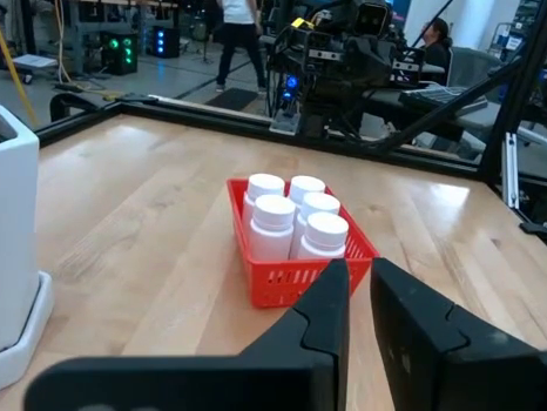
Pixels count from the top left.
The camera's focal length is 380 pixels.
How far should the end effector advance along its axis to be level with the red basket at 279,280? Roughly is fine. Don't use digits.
seventeen centimetres

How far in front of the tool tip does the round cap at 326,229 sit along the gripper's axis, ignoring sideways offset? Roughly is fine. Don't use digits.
nineteen centimetres

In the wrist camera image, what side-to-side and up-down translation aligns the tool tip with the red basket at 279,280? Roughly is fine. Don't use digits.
left by four centimetres / down by ten centimetres

